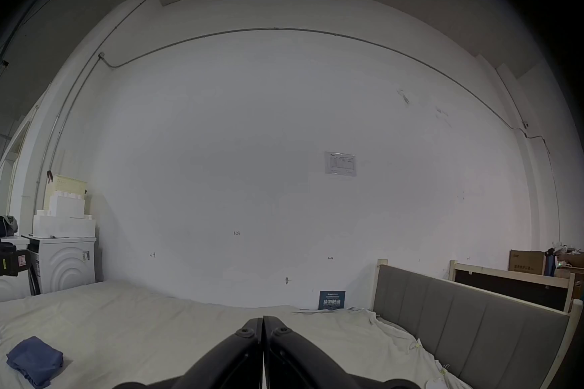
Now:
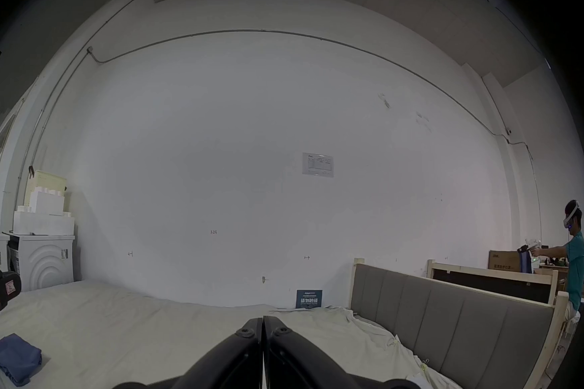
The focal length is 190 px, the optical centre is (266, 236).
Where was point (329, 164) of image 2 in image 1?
[351, 163]
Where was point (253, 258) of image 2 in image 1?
[276, 259]
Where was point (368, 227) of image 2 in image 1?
[391, 227]
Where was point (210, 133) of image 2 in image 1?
[230, 134]
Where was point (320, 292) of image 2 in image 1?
[343, 293]
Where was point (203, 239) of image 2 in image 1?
[226, 240]
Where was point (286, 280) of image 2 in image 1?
[309, 281]
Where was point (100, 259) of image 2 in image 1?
[122, 260]
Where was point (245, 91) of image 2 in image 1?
[262, 90]
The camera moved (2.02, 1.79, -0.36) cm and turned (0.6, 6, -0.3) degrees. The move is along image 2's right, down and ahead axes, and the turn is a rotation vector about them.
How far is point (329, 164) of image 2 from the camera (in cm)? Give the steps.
In image 1: (351, 163)
Lens distortion: too large to triangulate
Depth by eye ~ 123.0 cm
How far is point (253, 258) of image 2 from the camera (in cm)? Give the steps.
In image 1: (276, 259)
Lens distortion: small
With the camera's turn undone = (276, 259) rotated by (-0.6, -6, 0.3) degrees = (256, 261)
Shift in x = 256 - 253 = 3 px, too small to triangulate
Depth by eye ~ 119.9 cm
